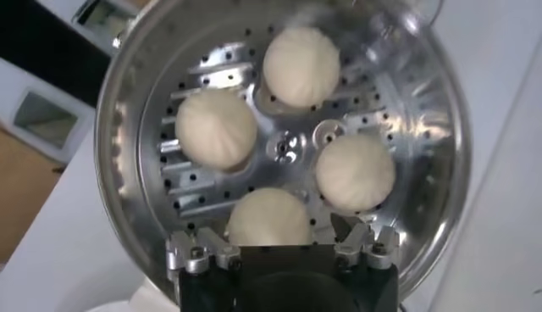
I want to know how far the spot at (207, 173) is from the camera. That's 27.3 cm.
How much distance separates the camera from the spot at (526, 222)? The depth is 46.5 cm.
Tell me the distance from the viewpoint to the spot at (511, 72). It's roughly 49.2 cm from the lens.
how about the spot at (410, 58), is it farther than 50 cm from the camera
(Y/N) N
